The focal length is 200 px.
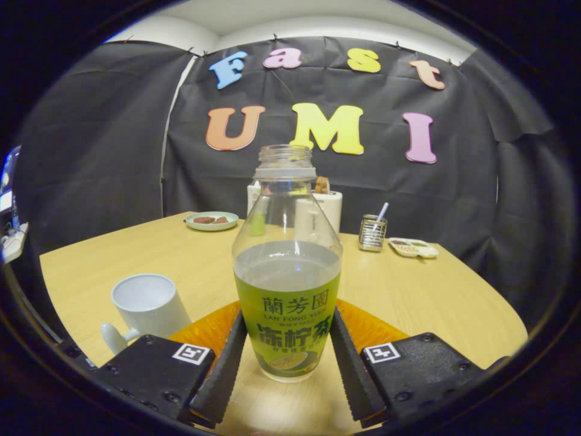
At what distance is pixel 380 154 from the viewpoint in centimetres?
75.3

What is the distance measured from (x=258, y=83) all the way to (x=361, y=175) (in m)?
0.800

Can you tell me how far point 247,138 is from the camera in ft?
2.870

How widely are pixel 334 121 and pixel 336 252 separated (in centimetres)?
87.6

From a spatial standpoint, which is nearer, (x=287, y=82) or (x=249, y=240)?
(x=249, y=240)

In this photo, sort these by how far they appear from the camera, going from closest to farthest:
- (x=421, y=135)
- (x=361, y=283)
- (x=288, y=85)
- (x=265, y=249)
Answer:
(x=265, y=249) → (x=361, y=283) → (x=421, y=135) → (x=288, y=85)

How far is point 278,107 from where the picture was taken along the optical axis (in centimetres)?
81.8

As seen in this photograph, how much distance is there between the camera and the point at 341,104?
0.748 metres

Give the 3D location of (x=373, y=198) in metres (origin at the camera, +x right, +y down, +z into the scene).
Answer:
(0.359, -0.096, 0.792)

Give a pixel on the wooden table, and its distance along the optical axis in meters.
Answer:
(429, 302), 0.244 meters

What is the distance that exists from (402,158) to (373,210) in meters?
0.309

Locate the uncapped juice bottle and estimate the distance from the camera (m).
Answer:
(287, 267), 0.089 m

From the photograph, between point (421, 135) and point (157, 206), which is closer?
point (421, 135)

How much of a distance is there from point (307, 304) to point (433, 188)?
0.873 meters

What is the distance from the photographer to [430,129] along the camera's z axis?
0.625 m

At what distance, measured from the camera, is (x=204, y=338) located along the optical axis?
0.078 m

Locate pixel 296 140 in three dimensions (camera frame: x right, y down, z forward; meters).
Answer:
(0.026, -0.406, 0.830)

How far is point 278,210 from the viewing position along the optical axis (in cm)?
9.7

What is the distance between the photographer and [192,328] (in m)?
0.086
